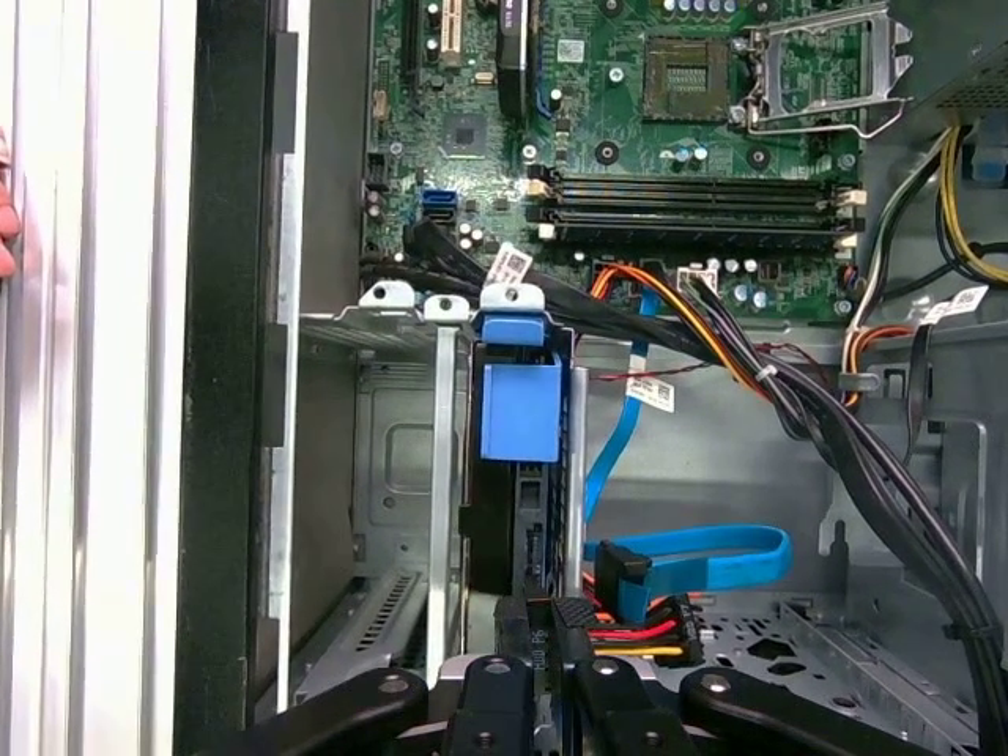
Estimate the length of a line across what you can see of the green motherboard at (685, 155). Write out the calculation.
Real size ≈ 24.4 cm
Endpoints: (369, 142), (857, 163)
Apparent size = √((857 − 369)² + (163 − 142)²) = 488 px
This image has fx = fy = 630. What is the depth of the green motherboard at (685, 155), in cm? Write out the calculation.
Distance = focal length × real size / apparent size = 630 × 24.4 / 488 = 31.5 cm
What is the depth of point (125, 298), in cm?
33.9
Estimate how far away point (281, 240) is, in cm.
16.3
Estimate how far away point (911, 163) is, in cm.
31.6
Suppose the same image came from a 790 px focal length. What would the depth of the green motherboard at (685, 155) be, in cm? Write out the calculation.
Distance = focal length × real size / apparent size = 790 × 24.4 / 488 = 39.5 cm
